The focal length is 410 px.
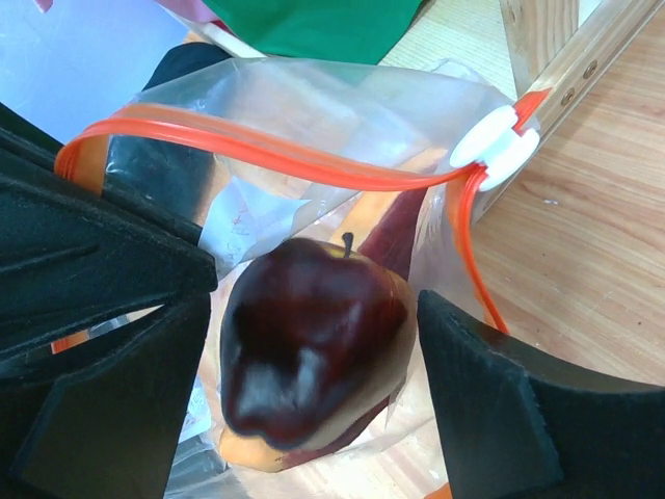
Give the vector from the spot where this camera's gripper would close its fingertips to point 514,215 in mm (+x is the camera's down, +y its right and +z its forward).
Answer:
(-44, 150, 162)

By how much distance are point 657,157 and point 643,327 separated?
117 mm

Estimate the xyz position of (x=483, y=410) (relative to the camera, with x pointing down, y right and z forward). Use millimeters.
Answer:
(36, 34, 88)

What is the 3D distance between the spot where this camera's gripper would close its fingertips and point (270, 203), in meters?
0.04

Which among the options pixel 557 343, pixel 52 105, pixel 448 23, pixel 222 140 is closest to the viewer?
pixel 222 140

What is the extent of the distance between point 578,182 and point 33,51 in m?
0.68

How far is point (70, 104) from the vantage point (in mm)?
606

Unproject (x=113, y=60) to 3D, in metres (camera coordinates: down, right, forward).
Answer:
(-0.286, -0.332, 0.615)

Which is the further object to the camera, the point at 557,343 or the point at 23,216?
the point at 557,343

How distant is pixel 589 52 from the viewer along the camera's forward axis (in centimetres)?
26.7

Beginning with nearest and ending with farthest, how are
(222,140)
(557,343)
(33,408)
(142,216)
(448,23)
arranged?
(33,408), (222,140), (142,216), (557,343), (448,23)

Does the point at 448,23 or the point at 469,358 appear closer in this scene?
the point at 469,358

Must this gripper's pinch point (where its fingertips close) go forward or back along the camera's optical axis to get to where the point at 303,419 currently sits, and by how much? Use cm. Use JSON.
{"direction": "back", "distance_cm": 3.2}

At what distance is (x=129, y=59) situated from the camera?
628mm

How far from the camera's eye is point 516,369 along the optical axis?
0.251 feet

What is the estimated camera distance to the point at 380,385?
0.460 ft

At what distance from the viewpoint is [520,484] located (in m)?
0.07

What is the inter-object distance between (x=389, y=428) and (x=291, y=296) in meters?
0.23

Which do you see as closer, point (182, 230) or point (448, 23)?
point (182, 230)

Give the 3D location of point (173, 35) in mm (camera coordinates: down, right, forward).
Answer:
(-343, -255, 652)

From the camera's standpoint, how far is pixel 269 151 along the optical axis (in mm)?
92

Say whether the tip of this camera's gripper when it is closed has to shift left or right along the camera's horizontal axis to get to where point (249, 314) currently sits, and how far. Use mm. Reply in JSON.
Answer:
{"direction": "left", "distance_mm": 19}

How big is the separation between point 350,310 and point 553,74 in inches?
9.75

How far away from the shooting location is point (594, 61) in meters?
0.28

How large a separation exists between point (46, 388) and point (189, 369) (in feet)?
0.22

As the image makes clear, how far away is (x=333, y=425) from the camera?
0.416 feet
